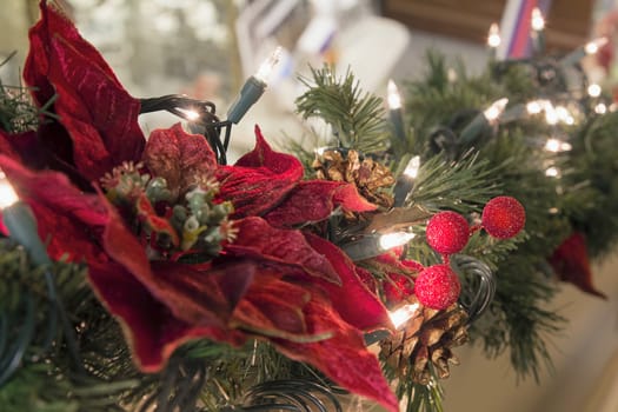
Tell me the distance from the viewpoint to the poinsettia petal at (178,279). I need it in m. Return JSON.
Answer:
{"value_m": 0.315}
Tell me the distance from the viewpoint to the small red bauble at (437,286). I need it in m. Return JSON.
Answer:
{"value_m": 0.370}
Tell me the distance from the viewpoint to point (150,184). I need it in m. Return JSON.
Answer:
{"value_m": 0.336}
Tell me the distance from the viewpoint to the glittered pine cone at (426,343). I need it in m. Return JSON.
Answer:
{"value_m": 0.379}
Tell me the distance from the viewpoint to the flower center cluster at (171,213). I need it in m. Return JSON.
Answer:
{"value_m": 0.340}
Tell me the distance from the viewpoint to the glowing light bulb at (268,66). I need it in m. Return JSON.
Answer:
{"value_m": 0.404}
